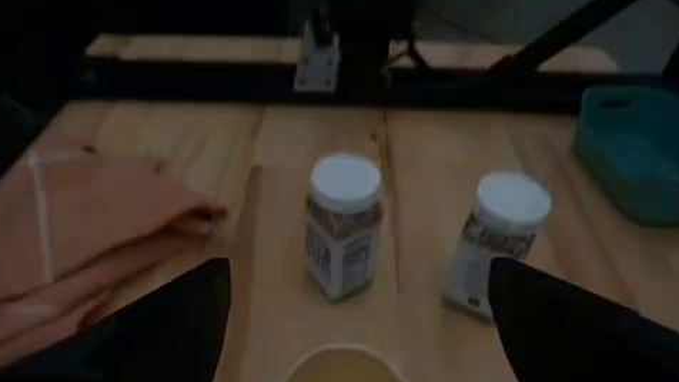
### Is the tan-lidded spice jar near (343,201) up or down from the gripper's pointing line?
Down.

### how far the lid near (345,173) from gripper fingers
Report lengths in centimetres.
About 19.7 cm.

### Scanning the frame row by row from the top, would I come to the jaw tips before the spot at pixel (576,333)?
Yes.

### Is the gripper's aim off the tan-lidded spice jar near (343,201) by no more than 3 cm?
No.

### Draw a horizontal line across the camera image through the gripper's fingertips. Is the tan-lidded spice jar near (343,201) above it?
Yes.

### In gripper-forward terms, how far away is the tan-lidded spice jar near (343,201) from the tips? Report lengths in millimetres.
About 175 mm.

